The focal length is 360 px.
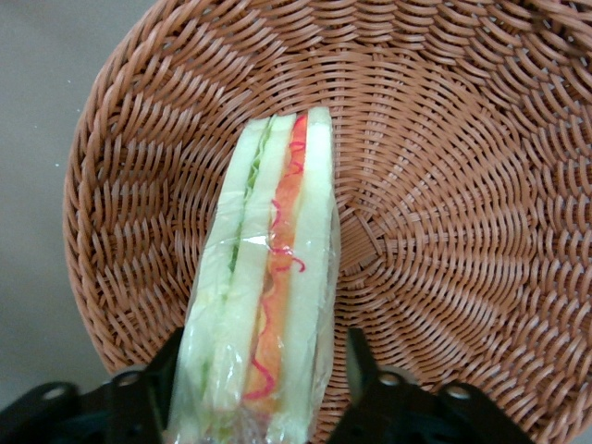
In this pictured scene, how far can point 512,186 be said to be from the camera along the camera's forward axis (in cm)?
19.8

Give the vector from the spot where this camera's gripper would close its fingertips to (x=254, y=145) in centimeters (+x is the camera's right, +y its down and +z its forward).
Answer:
(-0.9, -9.1, 0.8)

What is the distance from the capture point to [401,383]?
109 millimetres

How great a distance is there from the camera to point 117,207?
0.193 m

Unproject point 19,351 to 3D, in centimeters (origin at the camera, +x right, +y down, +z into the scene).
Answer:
(-20.6, 9.3, 26.4)

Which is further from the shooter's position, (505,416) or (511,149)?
(511,149)

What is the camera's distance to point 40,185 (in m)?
0.234

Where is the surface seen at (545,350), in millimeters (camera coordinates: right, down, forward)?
(135, 68, 196)

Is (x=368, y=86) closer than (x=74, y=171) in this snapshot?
No

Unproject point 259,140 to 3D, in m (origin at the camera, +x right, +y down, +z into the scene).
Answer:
(-0.019, -0.042, 0.174)

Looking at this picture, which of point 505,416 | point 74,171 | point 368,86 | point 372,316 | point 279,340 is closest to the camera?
point 505,416

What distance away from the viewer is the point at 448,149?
196mm

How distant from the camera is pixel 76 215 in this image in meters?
0.180

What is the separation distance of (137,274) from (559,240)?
0.237 metres

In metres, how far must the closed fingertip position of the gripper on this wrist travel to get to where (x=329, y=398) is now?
0.097

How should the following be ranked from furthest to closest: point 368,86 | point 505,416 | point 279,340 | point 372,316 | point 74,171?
point 372,316 → point 368,86 → point 74,171 → point 279,340 → point 505,416

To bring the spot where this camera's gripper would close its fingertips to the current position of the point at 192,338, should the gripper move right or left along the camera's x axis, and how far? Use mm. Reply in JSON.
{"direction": "left", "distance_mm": 26}

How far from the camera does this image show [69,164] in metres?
0.174

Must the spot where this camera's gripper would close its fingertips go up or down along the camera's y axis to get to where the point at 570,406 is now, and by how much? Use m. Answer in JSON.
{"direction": "down", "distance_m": 0.037}

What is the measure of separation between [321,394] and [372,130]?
0.138m

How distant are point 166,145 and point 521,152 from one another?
0.645ft

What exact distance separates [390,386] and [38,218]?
248mm

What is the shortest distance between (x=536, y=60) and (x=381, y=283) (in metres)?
0.135

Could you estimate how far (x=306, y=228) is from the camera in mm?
144

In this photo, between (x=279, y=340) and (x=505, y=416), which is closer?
(x=505, y=416)

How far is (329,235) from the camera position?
0.148 m

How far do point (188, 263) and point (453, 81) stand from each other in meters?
0.186
